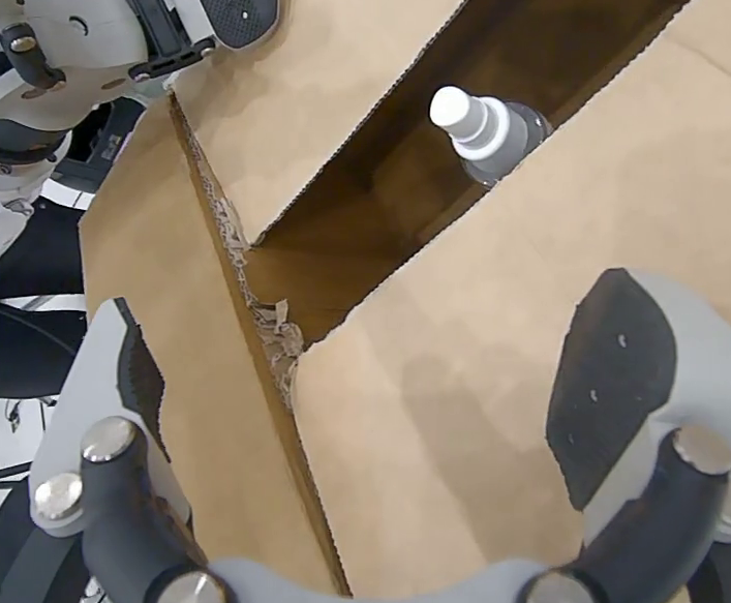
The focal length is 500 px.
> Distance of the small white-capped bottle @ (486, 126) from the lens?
About 181 millimeters
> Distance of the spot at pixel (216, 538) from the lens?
About 216 millimeters
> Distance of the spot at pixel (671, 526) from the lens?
About 63 millimeters
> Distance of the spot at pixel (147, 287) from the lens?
About 269 millimeters
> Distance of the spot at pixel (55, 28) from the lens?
About 200 millimeters
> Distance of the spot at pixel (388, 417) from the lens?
About 177 millimeters
